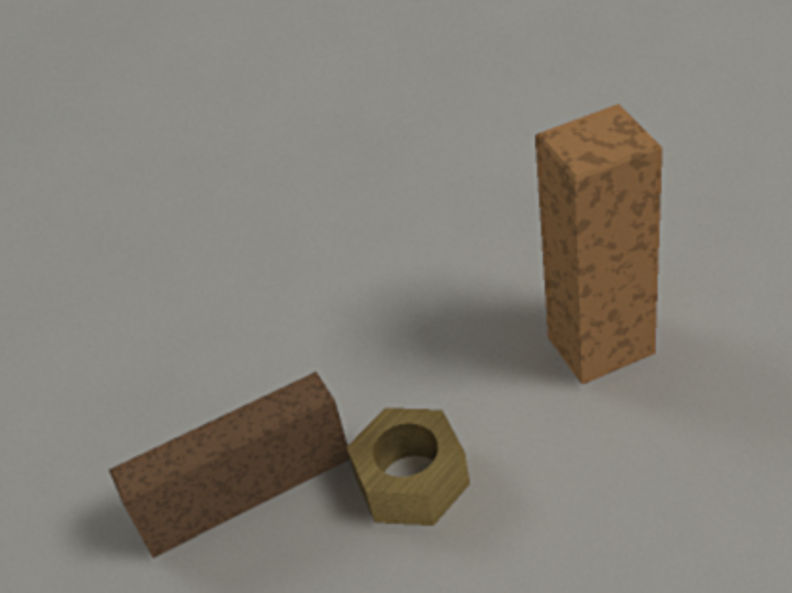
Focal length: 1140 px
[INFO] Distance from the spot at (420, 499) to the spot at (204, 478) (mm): 52
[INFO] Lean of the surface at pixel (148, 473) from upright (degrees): 89
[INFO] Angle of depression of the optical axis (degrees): 44
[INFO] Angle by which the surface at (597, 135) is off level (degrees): 0
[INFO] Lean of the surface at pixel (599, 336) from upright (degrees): 0
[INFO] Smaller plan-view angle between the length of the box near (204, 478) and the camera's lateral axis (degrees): 27
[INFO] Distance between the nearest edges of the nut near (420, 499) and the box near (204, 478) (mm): 5
